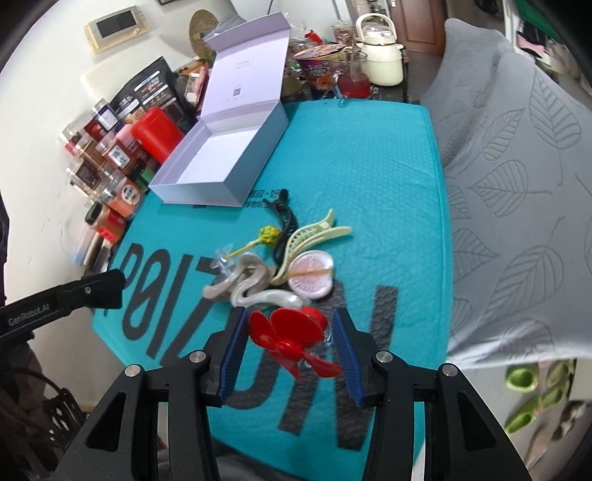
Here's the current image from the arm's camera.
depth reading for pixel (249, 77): 0.382 m
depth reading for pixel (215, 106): 0.427 m
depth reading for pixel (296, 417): 0.182 m
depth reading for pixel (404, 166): 0.277 m
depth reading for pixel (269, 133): 0.363 m
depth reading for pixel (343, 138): 0.339 m
